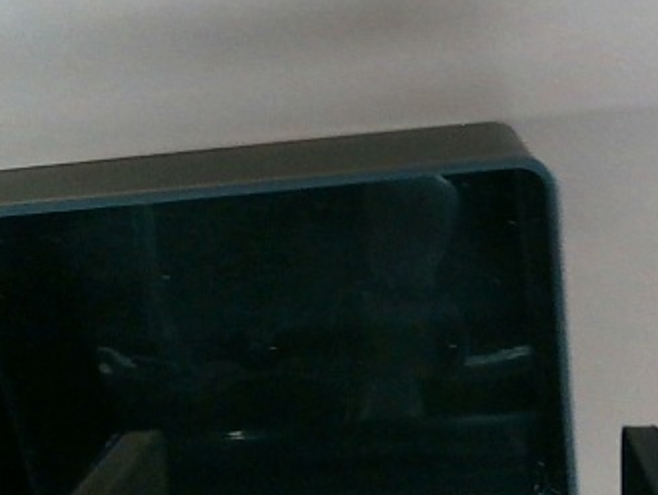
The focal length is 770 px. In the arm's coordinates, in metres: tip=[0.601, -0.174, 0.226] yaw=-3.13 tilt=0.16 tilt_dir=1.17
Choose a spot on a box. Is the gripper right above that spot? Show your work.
Box: at (202, 334)
Spot straight below the gripper: (449, 154)
Offset right in the picture ≈ -0.138 m
Offset up in the picture ≈ -0.101 m
Picture right, in the arm's axes = (cos(yaw), sin(yaw)) = (cos(-3.13), sin(-3.13)) = (-1.000, -0.012)
Picture up, in the arm's axes = (-sin(yaw), cos(yaw)) = (0.012, -1.000)
Move = offset right * picture right + offset up * picture up = -0.138 * (-1.000, -0.012) + (-0.101) * (0.012, -1.000) = (0.137, 0.103) m
Target = tip + move = (0.601, -0.174) + (0.137, 0.103) = (0.738, -0.071) m
Length of the move = sqrt(0.137^2 + 0.103^2) = 0.171 m
Lined up (within 0.02 m)? 0.171 >= 0.02, so no
